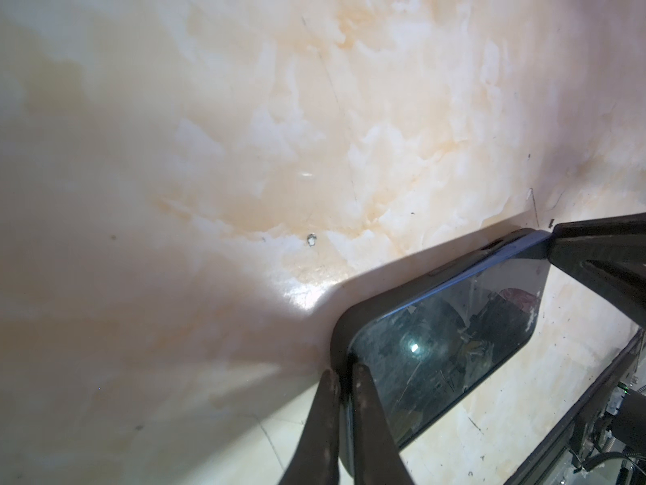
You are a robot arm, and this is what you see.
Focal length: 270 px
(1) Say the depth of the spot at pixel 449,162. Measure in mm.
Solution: 113 mm from the camera.
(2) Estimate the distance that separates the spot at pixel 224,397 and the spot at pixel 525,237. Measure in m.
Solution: approx 0.158 m
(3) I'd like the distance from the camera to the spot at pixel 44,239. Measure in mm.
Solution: Looks like 61 mm.
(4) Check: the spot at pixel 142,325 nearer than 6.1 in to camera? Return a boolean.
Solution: True
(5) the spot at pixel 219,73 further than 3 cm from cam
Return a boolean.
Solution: True
